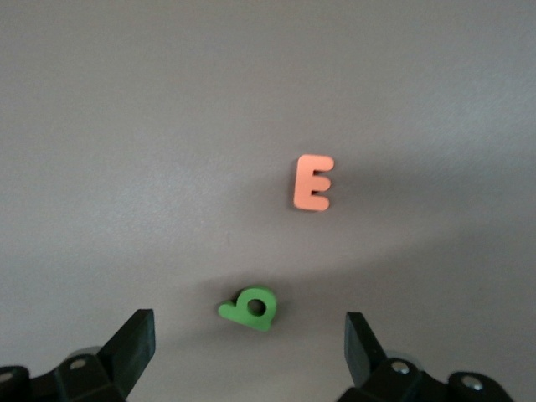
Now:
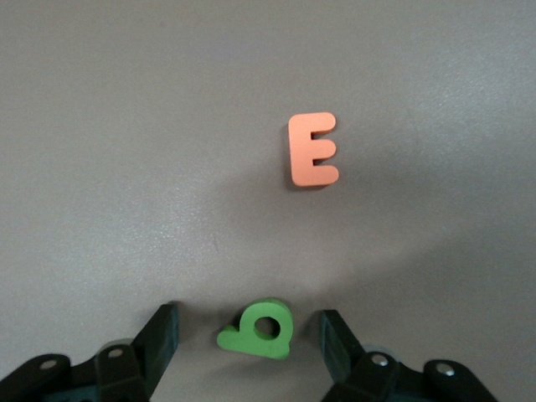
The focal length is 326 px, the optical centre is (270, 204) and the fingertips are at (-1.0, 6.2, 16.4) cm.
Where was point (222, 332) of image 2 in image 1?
[223, 304]
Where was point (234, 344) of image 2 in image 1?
[230, 315]
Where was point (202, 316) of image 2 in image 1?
[209, 291]
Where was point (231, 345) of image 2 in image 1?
[228, 315]
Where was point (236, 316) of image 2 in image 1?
[236, 294]
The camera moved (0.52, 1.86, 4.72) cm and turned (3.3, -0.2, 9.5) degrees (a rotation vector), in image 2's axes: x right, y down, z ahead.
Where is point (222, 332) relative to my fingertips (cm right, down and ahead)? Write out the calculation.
Same point in image 1: (223, 304)
Lens distortion: small
Without the rotation = (223, 304) rotated by (-3.3, 0.2, -9.5) degrees = (242, 331)
Parallax in x = 242 - 222 = 20 px
Pixels from centre = 242 - 270 = -28 px
Depth = (focal length * move right - pixels from centre * move ahead) / parallax = (326 * 0.52 - (-28) * 4.72) / 20 = (169.52 - (-132.16)) / 20 = 301.68 / 20 = 15.1 cm
Right of the camera = (x - centre x) * depth / focal length = (222 - 270) * 15.1 / 326 = -2.2 cm
Down from the camera = (y - centre y) * depth / focal length = (332 - 204) * 15.1 / 326 = 5.9 cm
From the fingertips = (right, down, depth) - fingertips = (-2.2, 5.9, 15.1) - (-1.0, 6.2, 16.4) = (-1.2, -0.3, -1.3) cm
Between the fingers? yes
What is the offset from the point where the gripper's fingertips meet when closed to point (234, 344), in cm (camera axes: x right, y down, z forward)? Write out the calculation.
Same point in image 1: (230, 315)
Lens distortion: small
Without the rotation = (230, 315) rotated by (-3.3, 0.2, -9.5) degrees = (251, 341)
Parallax in x = 251 - 234 = 17 px
Pixels from centre = 251 - 270 = -19 px
Depth = (focal length * move right - pixels from centre * move ahead) / parallax = (326 * 0.52 - (-19) * 4.72) / 17 = (169.52 - (-89.68)) / 17 = 259.2 / 17 = 15.2 cm
Right of the camera = (x - centre x) * depth / focal length = (234 - 270) * 15.2 / 326 = -1.7 cm
Down from the camera = (y - centre y) * depth / focal length = (344 - 204) * 15.2 / 326 = 6.5 cm
From the fingertips = (right, down, depth) - fingertips = (-1.7, 6.5, 15.2) - (-1.0, 6.2, 16.4) = (-0.7, 0.3, -1.2) cm
Between the fingers? yes
